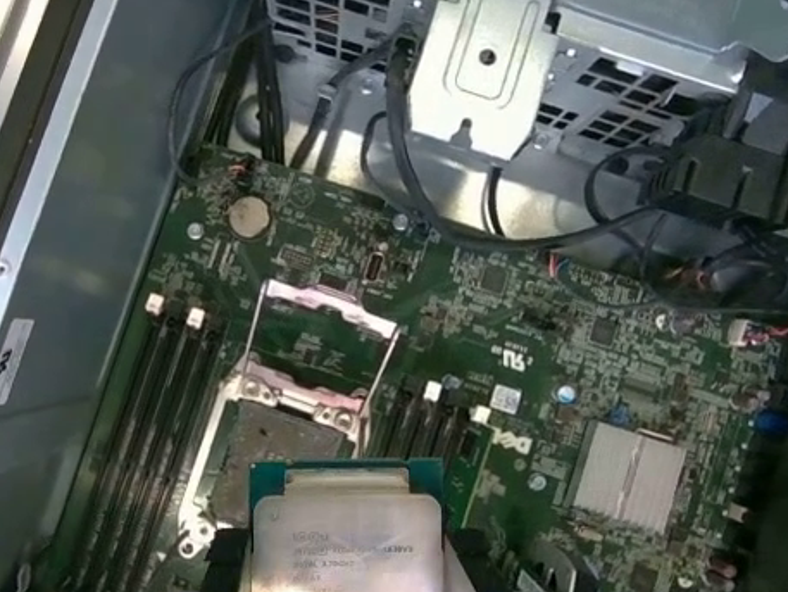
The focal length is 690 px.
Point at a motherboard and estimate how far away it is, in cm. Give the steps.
Pixel: (304, 325)
Edges: (114, 365), (713, 561)
Size in the image = √((713 - 114)² + (561 - 365)²) = 630 px
Real size ≈ 30.1 cm
Depth = focal length × real size / size in the image = 690 × 30.1 / 630 = 33.0 cm
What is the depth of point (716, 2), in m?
0.257
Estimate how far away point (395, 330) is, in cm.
32.9
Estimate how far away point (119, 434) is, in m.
0.330
